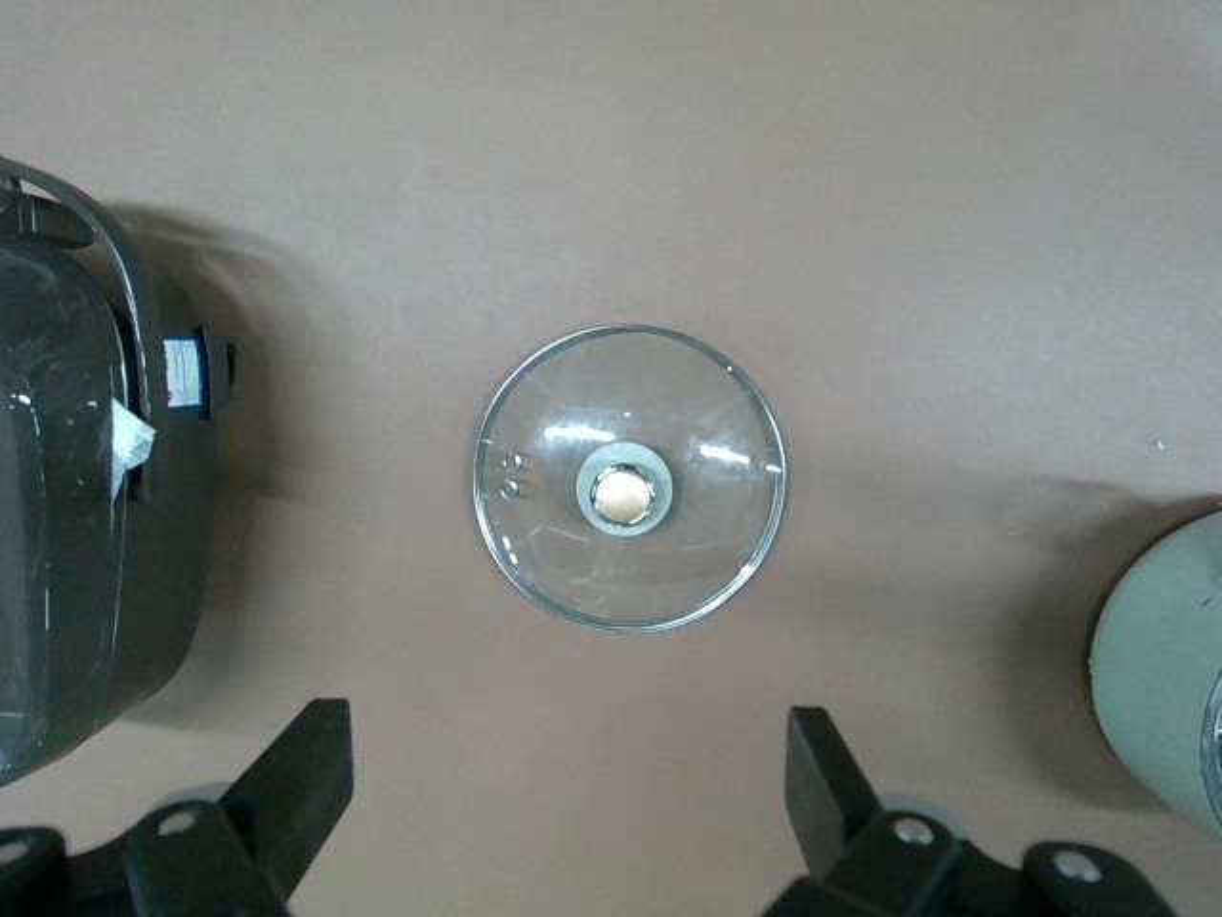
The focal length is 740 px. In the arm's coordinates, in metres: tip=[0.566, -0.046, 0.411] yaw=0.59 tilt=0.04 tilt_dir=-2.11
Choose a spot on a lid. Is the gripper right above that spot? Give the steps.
Lid: pixel (631, 457)
Going straight down, the gripper lands at: (622, 500)
Offset right in the picture ≈ 0.006 m
Offset up in the picture ≈ 0.029 m
Picture right, in the arm's axes = (cos(yaw), sin(yaw)) = (cos(0.59), sin(0.59)) = (0.831, 0.556)
Picture up, in the arm's axes = (-sin(yaw), cos(yaw)) = (-0.556, 0.831)
Move = offset right · picture right + offset up · picture up = 0.006 · (0.831, 0.556) + 0.029 · (-0.556, 0.831) = (-0.011, 0.027) m
Target = tip + move = (0.566, -0.046) + (-0.011, 0.027) = (0.555, -0.019) m
Distance to move = √((-0.011)² + 0.027²) = 0.029 m
Lined up (within 0.02 m)? 0.029 ≥ 0.02, so no
